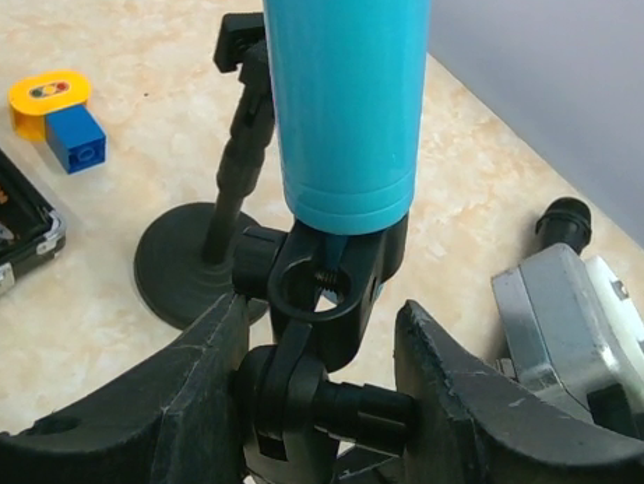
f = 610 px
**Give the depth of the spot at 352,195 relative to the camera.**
about 12.4 cm

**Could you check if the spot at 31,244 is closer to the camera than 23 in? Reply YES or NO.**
YES

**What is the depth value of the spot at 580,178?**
about 72.2 cm

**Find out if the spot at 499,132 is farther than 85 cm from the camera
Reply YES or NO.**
NO

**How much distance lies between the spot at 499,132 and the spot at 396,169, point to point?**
about 58.3 cm

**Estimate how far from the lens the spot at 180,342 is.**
about 11.1 cm

